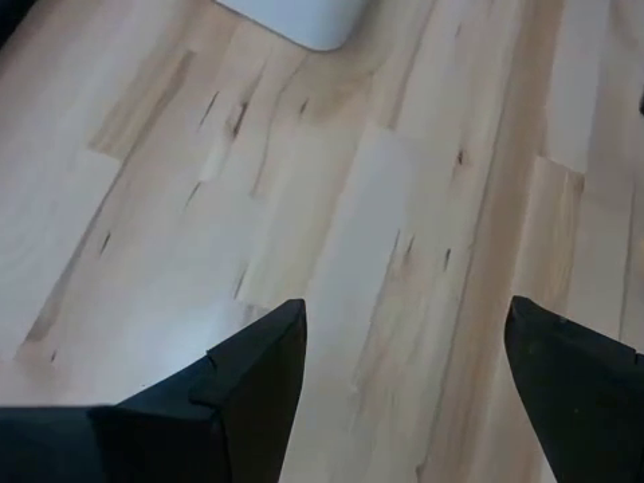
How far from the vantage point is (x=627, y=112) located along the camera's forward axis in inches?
13.67

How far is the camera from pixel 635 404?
58 mm

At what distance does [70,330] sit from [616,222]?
1.229 ft

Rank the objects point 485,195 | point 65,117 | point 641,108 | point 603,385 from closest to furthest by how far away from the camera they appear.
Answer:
point 603,385, point 641,108, point 65,117, point 485,195

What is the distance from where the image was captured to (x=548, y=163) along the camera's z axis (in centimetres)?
32.1

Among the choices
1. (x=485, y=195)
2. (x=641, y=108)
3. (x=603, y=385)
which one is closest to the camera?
(x=603, y=385)

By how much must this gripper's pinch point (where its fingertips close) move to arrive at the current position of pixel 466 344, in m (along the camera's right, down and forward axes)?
(0.073, 0.046, 0.164)

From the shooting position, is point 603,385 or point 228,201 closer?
point 603,385

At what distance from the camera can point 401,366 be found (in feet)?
0.86

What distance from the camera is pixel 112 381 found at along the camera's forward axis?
0.24m

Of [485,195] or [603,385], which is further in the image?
[485,195]

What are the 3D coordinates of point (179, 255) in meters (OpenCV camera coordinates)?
(-0.083, 0.008, 0.265)

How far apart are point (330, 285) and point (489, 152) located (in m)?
0.16

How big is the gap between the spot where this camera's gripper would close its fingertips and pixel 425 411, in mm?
176

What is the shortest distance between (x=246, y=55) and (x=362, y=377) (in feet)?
0.76

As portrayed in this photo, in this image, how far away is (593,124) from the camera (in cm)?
33.8

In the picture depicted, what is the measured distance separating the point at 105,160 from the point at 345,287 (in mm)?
165

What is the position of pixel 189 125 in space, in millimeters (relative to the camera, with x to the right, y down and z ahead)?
(-84, -75, 289)

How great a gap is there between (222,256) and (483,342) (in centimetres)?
17.5

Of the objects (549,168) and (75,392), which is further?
(549,168)

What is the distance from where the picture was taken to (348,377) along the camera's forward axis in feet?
0.84

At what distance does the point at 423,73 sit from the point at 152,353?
0.880ft

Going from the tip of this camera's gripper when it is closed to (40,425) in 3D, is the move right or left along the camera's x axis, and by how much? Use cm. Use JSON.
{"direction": "left", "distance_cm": 4.4}

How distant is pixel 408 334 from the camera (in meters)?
0.27

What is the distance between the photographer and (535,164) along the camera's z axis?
12.55 inches

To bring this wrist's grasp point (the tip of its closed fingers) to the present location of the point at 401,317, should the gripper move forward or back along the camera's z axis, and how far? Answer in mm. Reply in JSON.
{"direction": "forward", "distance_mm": 164}

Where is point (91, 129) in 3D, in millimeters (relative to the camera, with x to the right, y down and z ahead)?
(-140, -69, 279)
